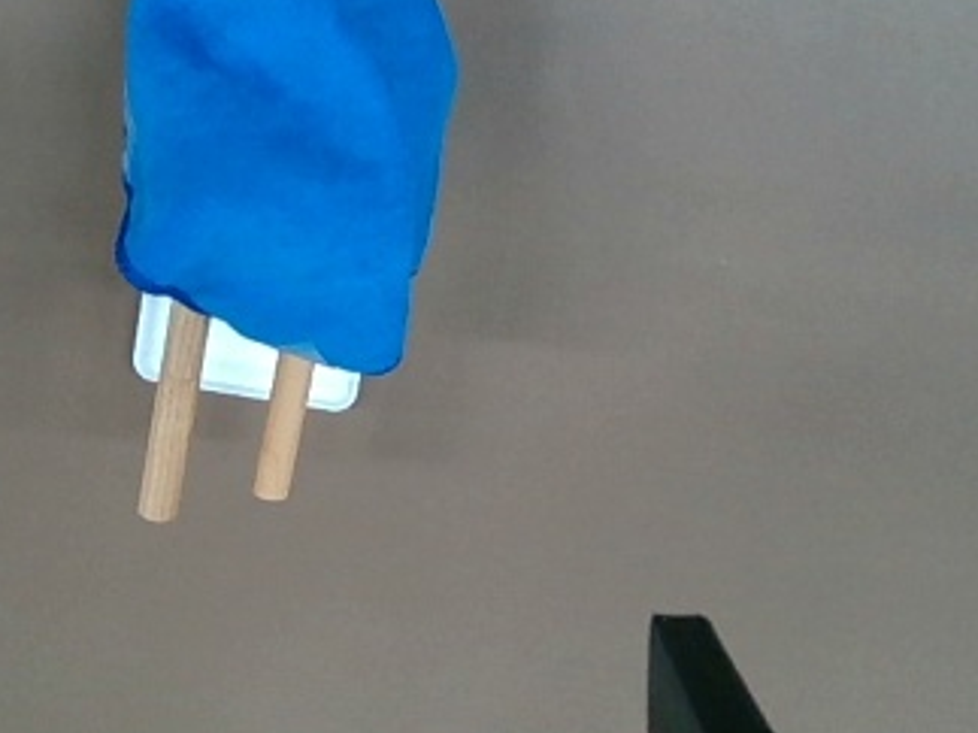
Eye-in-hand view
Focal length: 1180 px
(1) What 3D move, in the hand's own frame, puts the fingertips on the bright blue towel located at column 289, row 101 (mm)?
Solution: left: 20 millimetres, up: 74 millimetres, forward: 223 millimetres
